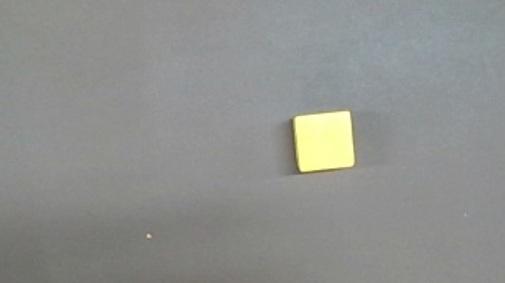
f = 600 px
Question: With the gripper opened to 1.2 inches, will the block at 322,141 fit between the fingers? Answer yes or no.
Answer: no

